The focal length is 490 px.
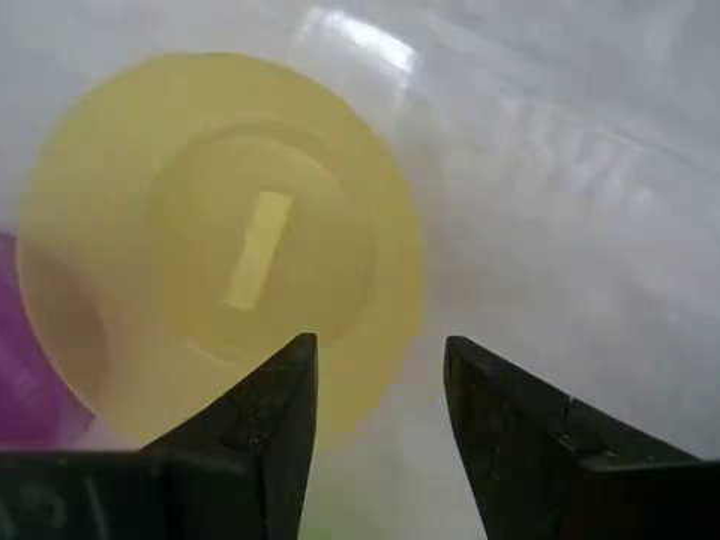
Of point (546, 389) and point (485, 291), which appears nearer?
point (546, 389)

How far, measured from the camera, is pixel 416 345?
0.577ft

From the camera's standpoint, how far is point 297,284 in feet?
0.558

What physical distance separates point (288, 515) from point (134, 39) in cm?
16.2

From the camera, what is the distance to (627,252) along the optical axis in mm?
166

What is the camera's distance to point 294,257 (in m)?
0.169

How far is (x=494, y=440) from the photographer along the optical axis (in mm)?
78

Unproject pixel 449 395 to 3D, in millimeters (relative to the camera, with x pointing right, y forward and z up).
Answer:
(18, 98, -25)

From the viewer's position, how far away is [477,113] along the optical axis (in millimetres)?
159

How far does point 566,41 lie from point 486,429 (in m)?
0.130

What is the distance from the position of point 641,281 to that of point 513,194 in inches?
2.07

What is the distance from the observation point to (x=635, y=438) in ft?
0.204

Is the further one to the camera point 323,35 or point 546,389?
point 323,35

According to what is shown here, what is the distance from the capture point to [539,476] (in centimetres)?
6.5

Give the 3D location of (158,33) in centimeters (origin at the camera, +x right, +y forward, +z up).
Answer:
(-6.9, 16.2, 8.1)

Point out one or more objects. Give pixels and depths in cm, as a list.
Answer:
- yellow bowl (219, 257): 17.0 cm

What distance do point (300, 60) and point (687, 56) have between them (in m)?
0.121
